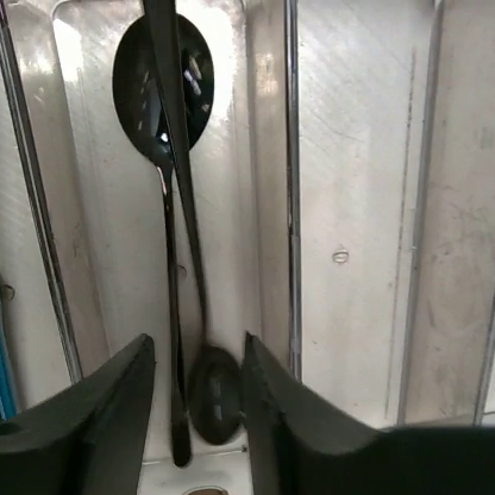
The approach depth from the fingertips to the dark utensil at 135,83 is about 9 cm.
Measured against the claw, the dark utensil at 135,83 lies left.
